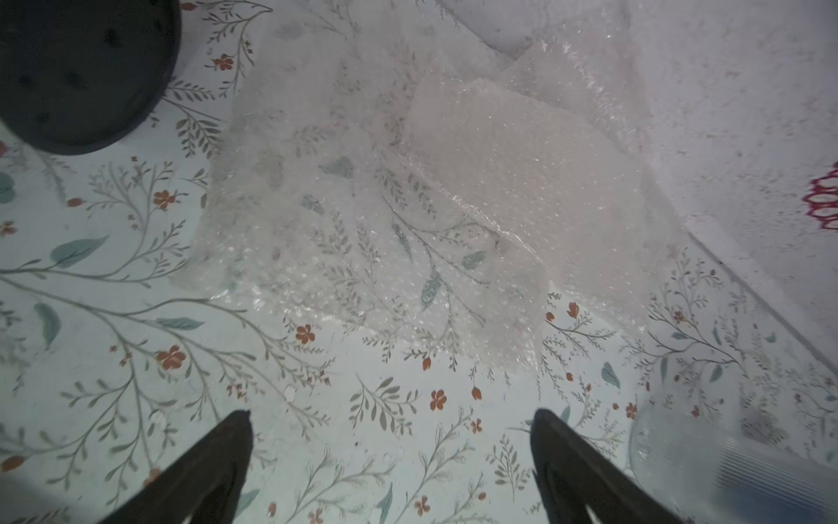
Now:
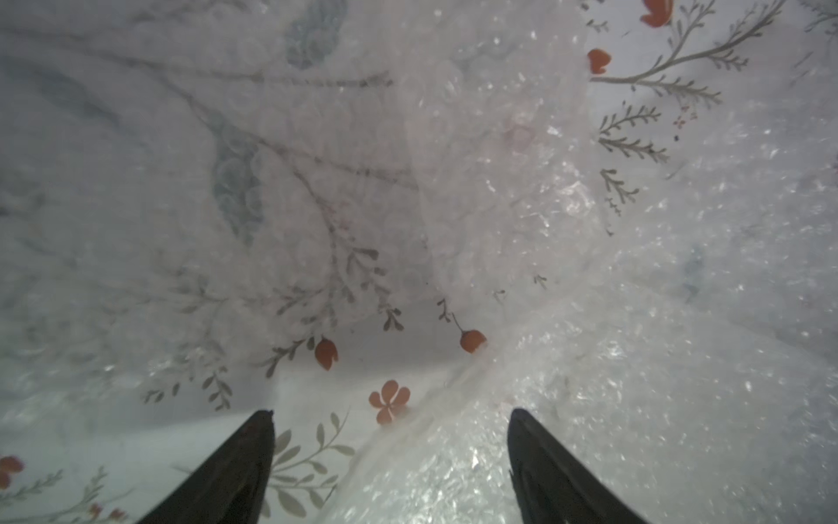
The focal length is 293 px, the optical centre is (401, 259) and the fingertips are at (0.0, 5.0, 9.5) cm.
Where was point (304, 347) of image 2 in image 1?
[425, 357]
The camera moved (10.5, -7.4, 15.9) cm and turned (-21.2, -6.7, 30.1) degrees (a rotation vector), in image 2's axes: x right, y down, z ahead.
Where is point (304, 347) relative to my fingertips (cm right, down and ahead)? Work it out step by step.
Match in image 1: (425, 357)
Lens distortion: small
Without the rotation = (425, 357) rotated by (21.2, 6.7, -30.1) degrees = (475, 217)
Parallax in x = 475 - 304 = 171 px
Pixels from centre = 475 - 401 = 74 px
Depth = (focal length * move right - pixels from centre * move ahead) / parallax = (293 * 10.5 - 74 * 15.9) / 171 = (3076.5 - 1176.6) / 171 = 1899.9 / 171 = 11.1 cm
Right of the camera ~ -3.7 cm
Down from the camera ~ 3.1 cm
Offset = (right, down, depth) - fingertips = (-3.7, 3.1, 11.1) - (0.0, 5.0, 9.5) = (-3.7, -1.9, 1.6) cm
Between the fingers? no
